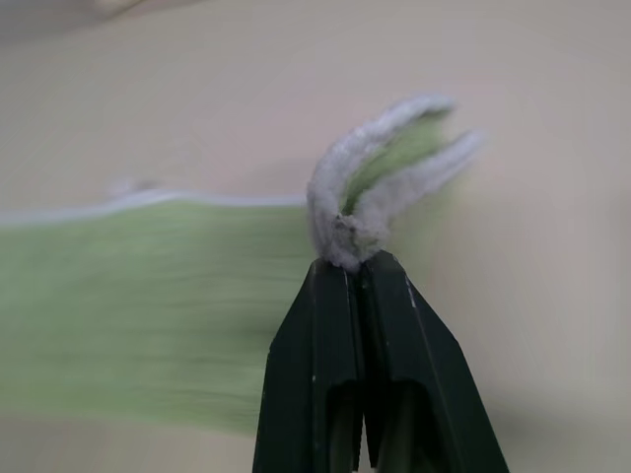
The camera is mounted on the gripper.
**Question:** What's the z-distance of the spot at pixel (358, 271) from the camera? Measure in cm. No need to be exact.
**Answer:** ~8 centimeters

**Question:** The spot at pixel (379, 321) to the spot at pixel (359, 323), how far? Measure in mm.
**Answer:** ~7 millimeters

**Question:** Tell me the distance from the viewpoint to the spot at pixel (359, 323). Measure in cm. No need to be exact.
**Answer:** ~7 centimeters

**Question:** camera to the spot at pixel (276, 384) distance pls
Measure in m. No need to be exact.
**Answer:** ~0.06 meters

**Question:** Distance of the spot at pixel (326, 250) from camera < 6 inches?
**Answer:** yes

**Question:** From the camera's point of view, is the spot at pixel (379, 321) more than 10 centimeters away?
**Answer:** no

